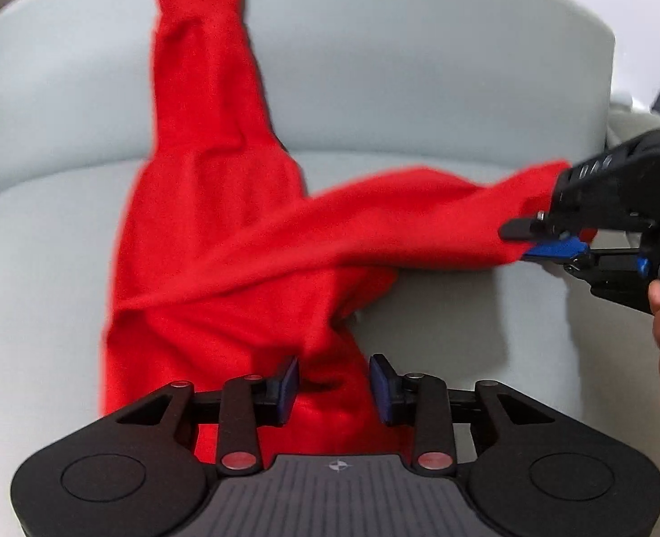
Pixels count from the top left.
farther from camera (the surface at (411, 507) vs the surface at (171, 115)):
the surface at (171, 115)
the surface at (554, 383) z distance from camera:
145 mm
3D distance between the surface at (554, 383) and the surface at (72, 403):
248 mm
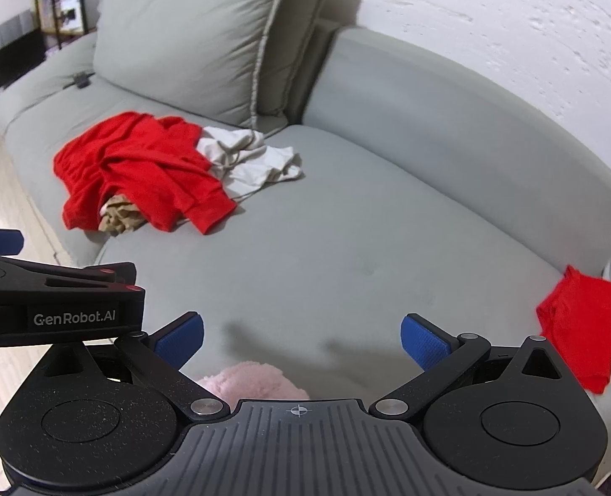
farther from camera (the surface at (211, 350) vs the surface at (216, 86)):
the surface at (216, 86)
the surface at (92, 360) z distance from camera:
66 mm
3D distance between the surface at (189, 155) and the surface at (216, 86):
203 mm
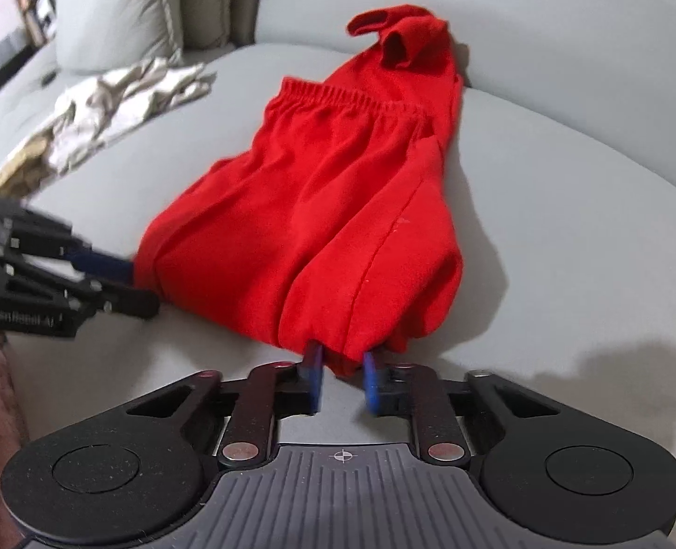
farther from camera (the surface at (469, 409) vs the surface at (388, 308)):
the surface at (388, 308)
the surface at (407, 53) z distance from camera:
349 mm
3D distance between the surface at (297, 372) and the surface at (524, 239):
208 mm
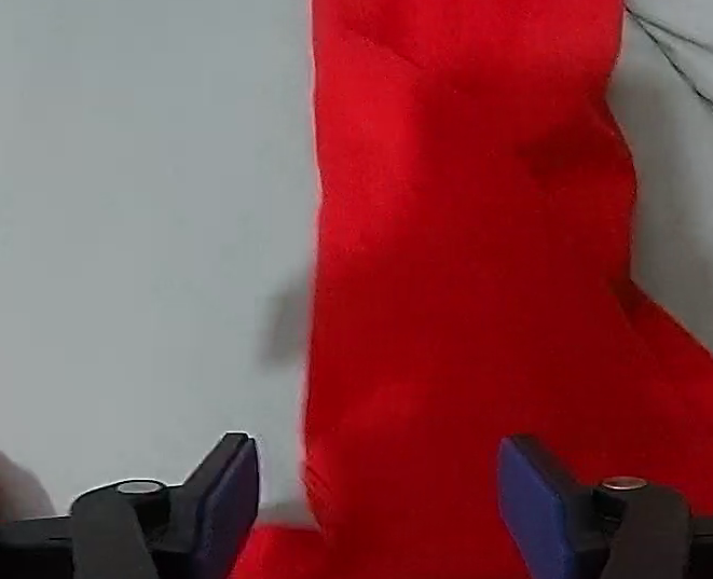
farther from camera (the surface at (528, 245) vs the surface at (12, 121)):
the surface at (12, 121)
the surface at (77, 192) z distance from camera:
278 mm
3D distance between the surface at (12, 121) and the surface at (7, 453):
140 mm
